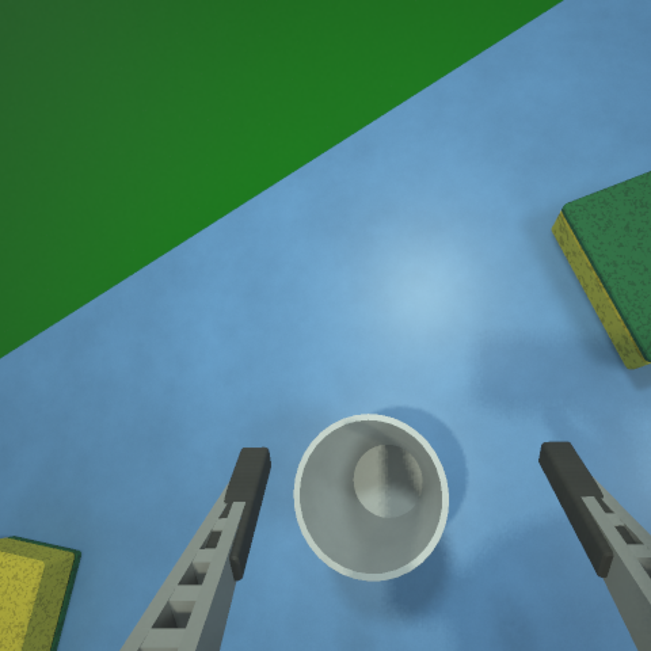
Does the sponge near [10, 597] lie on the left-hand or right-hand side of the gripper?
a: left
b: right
a
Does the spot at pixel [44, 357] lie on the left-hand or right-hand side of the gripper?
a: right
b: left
b
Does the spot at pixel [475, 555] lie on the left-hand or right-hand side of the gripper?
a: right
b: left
a
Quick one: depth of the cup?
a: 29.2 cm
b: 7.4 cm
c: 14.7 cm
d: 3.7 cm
a
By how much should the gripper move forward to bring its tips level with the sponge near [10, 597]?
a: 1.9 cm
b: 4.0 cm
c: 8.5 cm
c
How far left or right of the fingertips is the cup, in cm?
0.4 cm to the left
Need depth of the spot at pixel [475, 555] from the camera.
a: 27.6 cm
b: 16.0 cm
a
